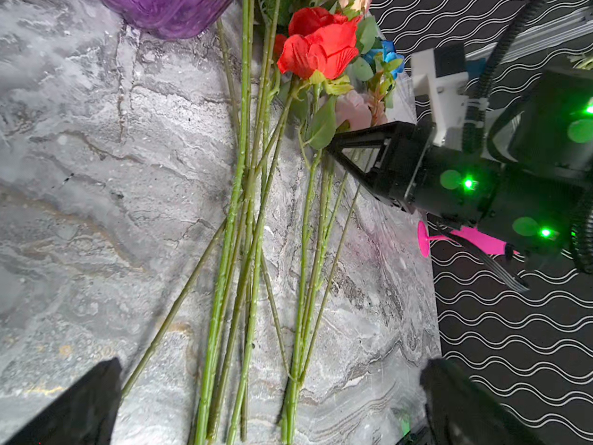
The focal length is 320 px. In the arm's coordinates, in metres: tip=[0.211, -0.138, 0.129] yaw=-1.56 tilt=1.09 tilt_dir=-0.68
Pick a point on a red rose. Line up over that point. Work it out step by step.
Red rose: pixel (318, 47)
Going straight down, the gripper lands at: (93, 350)
Gap right in the image: about 0.112 m
Gap up in the image: about 0.211 m
Image right, in the arm's axes = (cos(yaw), sin(yaw)) = (cos(-1.56), sin(-1.56)) = (0.011, -1.000)
Image up, in the arm's axes = (-sin(yaw), cos(yaw)) = (1.000, 0.011)
Move = gap right * image right + gap up * image up = 0.112 * (0.011, -1.000) + 0.211 * (1.000, 0.011) = (0.212, -0.110) m
New position = tip + move = (0.211, -0.138) + (0.212, -0.110) = (0.423, -0.248) m
Distance to move = sqrt(0.212^2 + (-0.110)^2) = 0.239 m
Lined up before the move (within 0.02 m)? 0.239 >= 0.02, so no
